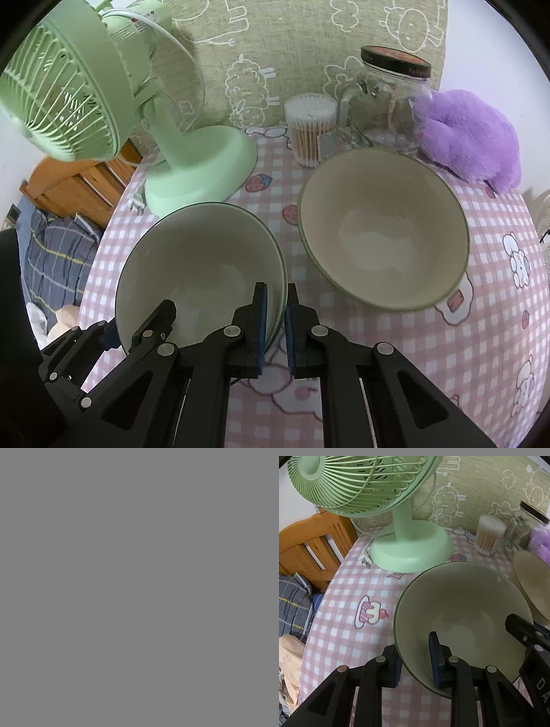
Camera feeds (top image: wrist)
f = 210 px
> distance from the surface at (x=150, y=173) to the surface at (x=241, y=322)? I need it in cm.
28.3 cm.
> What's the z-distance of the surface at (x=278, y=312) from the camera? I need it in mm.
107 mm.
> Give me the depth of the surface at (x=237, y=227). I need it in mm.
141 mm.
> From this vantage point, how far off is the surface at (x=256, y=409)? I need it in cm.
13.0 cm.
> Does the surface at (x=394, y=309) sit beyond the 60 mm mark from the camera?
Yes.
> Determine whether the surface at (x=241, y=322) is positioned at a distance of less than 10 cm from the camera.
Yes.
